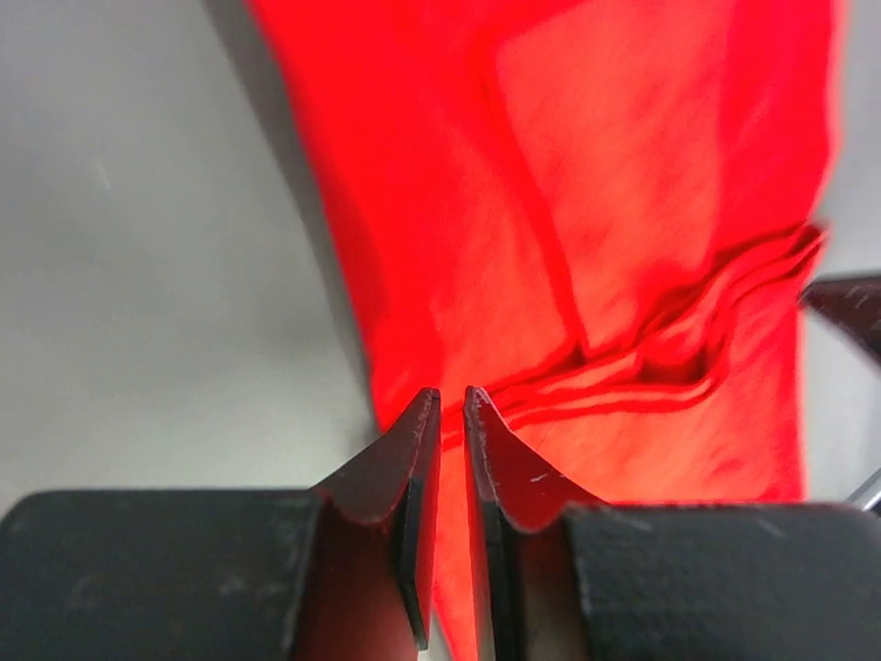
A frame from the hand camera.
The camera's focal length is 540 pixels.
The red cloth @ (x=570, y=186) lies to the gripper's right.
The gripper's remaining advance to be level with the red cloth is 72 millimeters.
